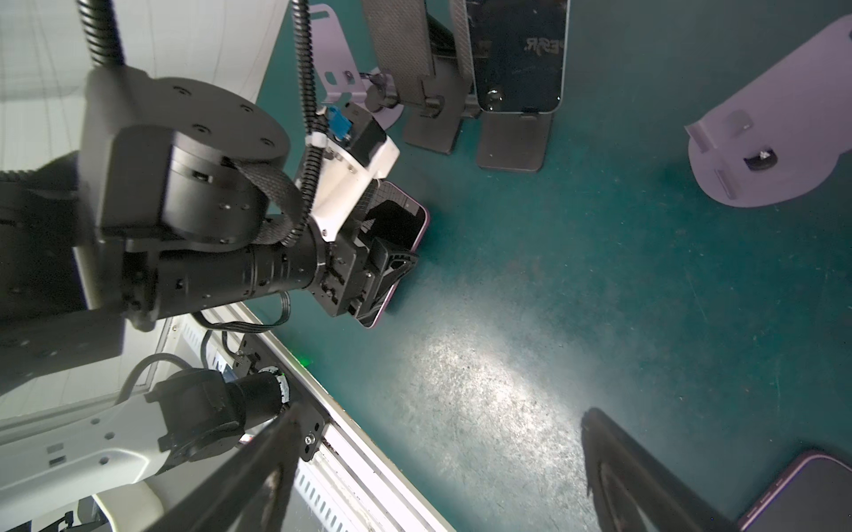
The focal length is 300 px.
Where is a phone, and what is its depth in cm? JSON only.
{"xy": [519, 30], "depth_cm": 20.7}
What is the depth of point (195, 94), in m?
0.14
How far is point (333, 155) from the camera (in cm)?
21.8
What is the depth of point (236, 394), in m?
0.36
